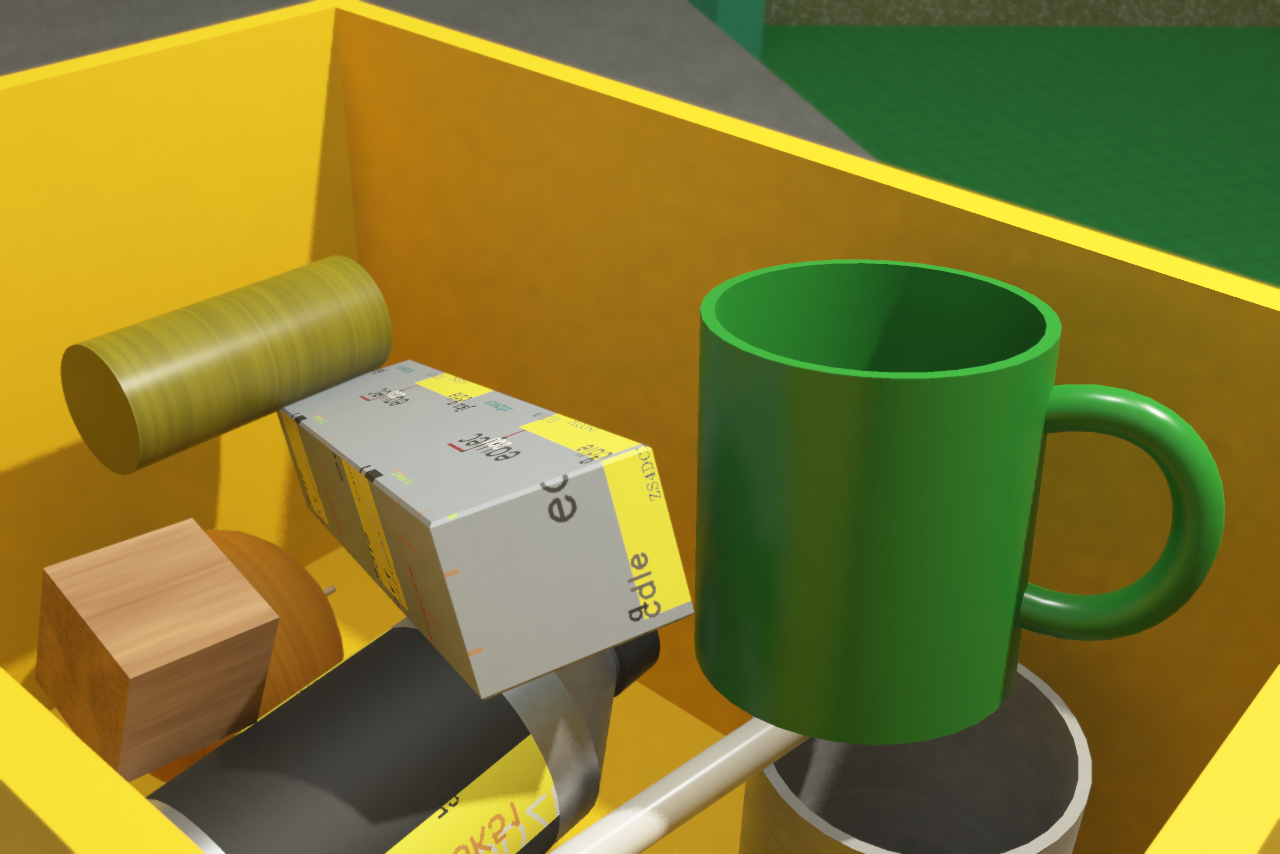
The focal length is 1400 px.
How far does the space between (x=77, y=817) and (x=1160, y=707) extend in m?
0.279

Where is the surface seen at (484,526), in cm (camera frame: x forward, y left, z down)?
(25.8, 2.9, 1.8)

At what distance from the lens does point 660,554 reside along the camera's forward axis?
27.3 cm

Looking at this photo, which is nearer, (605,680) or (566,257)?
(605,680)

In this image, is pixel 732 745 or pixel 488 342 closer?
pixel 732 745

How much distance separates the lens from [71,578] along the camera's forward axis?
27.3 cm

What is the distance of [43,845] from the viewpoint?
0.178 m

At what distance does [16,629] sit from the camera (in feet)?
1.535

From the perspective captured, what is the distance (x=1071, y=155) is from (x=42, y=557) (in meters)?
2.550

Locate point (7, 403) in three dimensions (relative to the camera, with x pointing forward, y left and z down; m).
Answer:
(0.434, 0.197, -0.007)

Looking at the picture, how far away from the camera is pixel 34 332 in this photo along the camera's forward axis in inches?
17.00

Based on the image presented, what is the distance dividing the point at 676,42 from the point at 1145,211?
62.57 inches

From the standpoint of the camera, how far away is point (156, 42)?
0.435 meters

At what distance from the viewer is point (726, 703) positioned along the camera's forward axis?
18.98 inches

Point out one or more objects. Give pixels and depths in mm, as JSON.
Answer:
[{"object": "mug", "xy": [901, 496], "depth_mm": 272}, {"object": "bottle", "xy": [409, 759], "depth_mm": 286}]

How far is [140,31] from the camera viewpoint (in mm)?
1160

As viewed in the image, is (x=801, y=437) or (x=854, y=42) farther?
(x=854, y=42)

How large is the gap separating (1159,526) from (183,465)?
32.8cm
